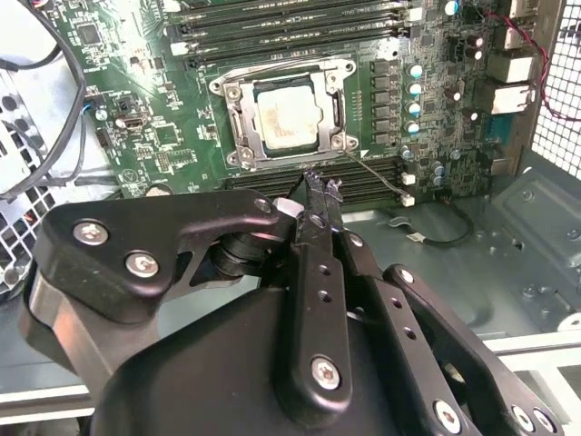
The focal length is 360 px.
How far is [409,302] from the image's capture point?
0.107 m

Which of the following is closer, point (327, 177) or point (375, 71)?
point (375, 71)

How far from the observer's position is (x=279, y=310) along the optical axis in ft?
0.266

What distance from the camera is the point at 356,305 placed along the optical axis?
0.325 ft

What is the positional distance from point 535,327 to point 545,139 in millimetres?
121

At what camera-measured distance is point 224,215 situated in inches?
3.84

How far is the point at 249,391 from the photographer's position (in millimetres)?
61

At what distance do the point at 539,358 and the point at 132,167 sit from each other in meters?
0.296

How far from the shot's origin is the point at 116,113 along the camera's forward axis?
26.1cm

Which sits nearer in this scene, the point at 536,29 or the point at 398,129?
the point at 536,29

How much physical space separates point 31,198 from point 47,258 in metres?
0.263

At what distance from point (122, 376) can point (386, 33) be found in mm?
249

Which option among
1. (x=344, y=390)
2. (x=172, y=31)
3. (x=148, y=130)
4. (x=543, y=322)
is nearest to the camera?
(x=344, y=390)

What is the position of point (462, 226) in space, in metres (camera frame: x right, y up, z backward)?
(0.133, -0.008, -0.275)

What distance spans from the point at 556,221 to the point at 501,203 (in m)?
0.042

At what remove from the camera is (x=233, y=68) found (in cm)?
24.5

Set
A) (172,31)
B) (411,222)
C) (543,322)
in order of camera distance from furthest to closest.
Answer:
1. (411,222)
2. (172,31)
3. (543,322)

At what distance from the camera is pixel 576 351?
18.4 centimetres

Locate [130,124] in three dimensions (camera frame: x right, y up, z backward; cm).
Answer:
(-11.2, 6.5, -25.4)

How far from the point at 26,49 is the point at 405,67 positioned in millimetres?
263

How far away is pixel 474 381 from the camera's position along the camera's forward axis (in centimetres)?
8.7

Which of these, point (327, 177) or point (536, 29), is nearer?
point (536, 29)

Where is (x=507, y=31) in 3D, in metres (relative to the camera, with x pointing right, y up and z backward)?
(0.138, 0.117, -0.226)
